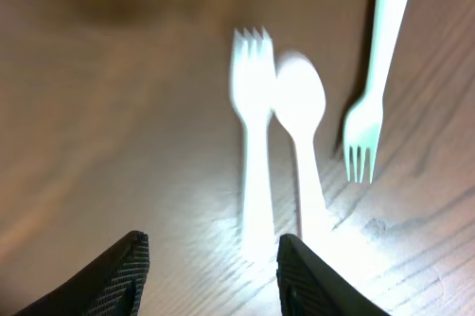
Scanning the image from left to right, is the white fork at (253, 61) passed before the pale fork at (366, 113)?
Yes
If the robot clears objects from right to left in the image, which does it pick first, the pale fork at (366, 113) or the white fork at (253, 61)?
The pale fork
